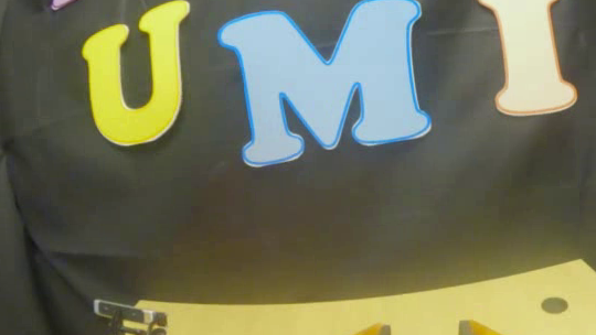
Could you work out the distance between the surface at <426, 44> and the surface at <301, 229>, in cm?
47.4 centimeters
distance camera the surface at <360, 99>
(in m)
0.628 meters
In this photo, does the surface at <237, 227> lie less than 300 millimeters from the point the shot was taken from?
No
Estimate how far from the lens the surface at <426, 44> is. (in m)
0.586 meters
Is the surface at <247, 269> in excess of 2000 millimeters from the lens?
No
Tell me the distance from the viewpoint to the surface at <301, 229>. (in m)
0.706 meters
